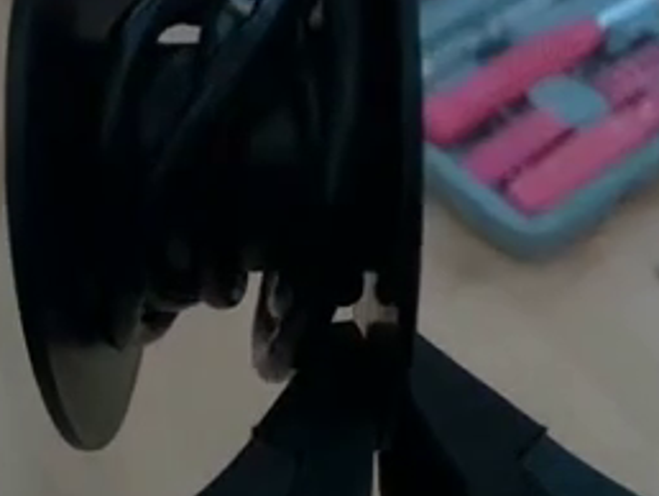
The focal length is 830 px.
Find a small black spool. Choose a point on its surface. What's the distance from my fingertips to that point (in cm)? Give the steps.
Where the fingertips would meet: pixel (376, 359), depth ≈ 10.9 cm
Small black spool: pixel (213, 154), depth ≈ 10.4 cm
Forward = object depth - fingertip depth = 10.4 - 10.9 = -0.5 cm
Right of the fingertips ≈ -2.1 cm
Down from the fingertips ≈ -2.6 cm
Distance = √(forward² + right² + down²) = √((-0.5)² + (-2.1)² + (-2.6)²) = 3.4 cm
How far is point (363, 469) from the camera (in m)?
0.067
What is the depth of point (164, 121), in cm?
10.7
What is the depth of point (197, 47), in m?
0.110
